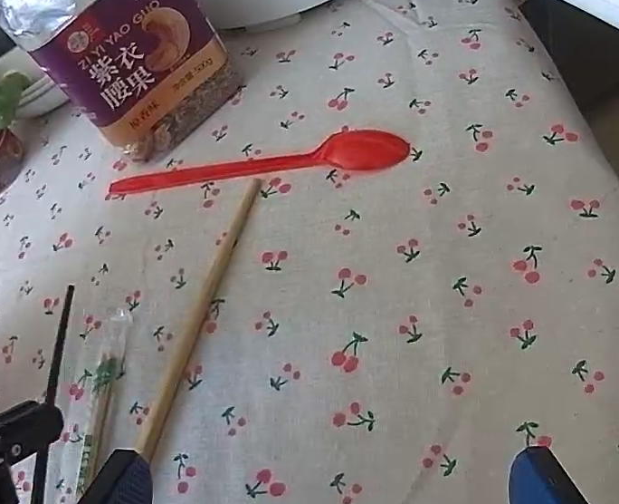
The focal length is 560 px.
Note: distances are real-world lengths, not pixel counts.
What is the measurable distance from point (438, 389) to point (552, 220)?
92mm

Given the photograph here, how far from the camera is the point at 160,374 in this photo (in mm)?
262

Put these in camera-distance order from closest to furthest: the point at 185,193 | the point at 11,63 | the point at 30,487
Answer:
1. the point at 30,487
2. the point at 185,193
3. the point at 11,63

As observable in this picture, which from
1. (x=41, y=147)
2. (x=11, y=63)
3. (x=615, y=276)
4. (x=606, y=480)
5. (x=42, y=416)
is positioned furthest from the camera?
(x=41, y=147)

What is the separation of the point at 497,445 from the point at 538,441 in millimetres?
16

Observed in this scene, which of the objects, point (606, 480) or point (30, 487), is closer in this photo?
point (606, 480)

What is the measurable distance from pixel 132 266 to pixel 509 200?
0.20 metres

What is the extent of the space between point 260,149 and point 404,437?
0.598ft

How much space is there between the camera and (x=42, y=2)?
24.7 centimetres

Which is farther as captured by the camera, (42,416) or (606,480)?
(42,416)

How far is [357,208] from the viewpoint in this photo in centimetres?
27.2

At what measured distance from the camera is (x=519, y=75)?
0.28 meters

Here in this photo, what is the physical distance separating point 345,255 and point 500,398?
3.90 inches

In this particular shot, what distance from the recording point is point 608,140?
0.58m

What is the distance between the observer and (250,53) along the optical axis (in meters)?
0.37

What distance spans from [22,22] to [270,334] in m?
0.21

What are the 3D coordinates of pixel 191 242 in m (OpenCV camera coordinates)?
(-0.064, -0.006, 0.299)

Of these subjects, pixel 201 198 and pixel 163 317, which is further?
pixel 201 198

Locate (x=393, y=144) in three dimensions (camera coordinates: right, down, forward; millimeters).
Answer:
(42, -55, 281)

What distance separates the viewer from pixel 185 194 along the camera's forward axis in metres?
0.32

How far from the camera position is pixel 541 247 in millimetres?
227

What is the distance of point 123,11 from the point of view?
0.27m

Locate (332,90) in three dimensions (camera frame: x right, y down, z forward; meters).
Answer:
(0.013, -0.096, 0.320)
